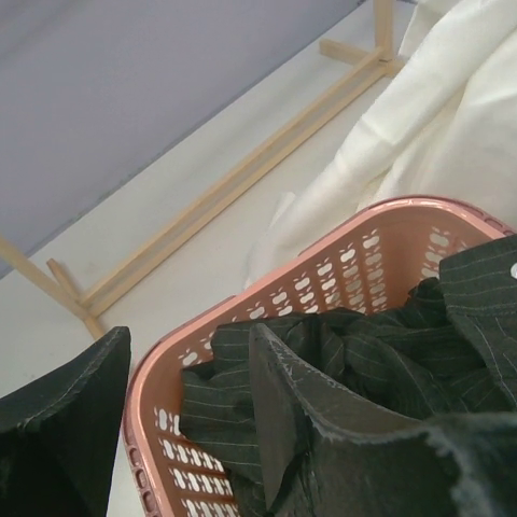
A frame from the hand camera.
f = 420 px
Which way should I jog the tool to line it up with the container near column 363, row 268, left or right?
Right
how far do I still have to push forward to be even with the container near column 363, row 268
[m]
0.160 m
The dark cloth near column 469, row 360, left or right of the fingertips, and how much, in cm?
19.5 cm right
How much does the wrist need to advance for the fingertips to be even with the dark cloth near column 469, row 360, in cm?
6.7 cm
